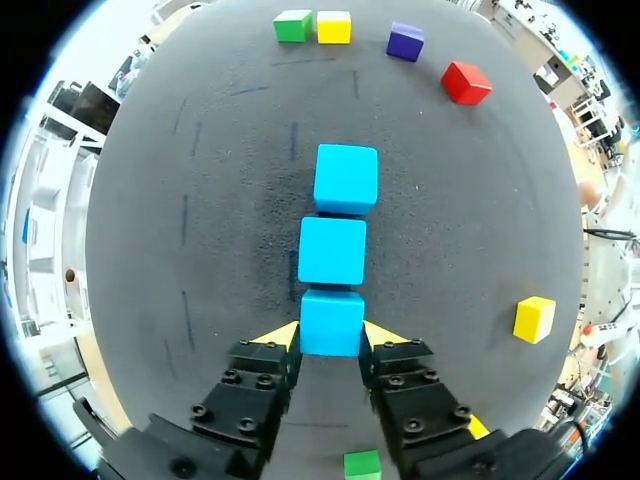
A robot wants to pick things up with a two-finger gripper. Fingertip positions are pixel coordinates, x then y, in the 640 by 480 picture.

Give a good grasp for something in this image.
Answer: [[299, 186], [388, 190]]

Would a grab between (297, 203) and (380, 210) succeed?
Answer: No

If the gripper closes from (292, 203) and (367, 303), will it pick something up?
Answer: No

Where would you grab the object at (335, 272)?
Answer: [[284, 250], [379, 253]]

